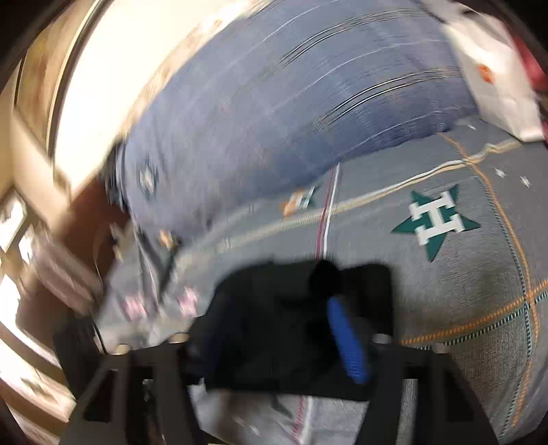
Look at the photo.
Input: Which has more distance from the camera: the spot at pixel (x=119, y=267) or the spot at pixel (x=341, y=147)?
Output: The spot at pixel (x=119, y=267).
Input: Give me the depth of the spot at pixel (x=401, y=157).
Output: 30.3 cm.
Input: Compare the spot at pixel (x=260, y=107) with the spot at pixel (x=240, y=160): which one is closer to the camera?
Output: The spot at pixel (x=260, y=107).
